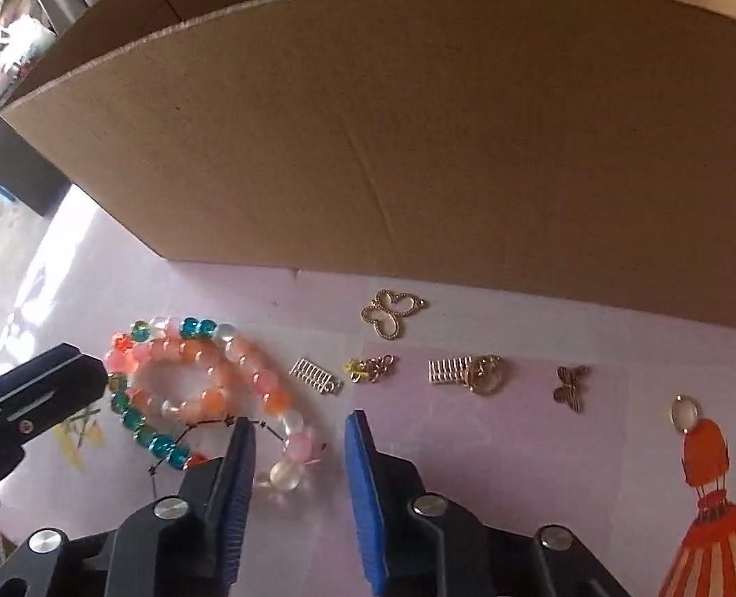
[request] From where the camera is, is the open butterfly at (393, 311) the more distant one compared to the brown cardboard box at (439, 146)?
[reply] Yes.
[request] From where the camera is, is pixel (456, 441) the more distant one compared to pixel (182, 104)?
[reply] Yes.
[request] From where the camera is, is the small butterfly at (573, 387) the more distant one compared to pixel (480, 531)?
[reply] Yes.
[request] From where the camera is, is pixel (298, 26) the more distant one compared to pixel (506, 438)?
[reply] No.
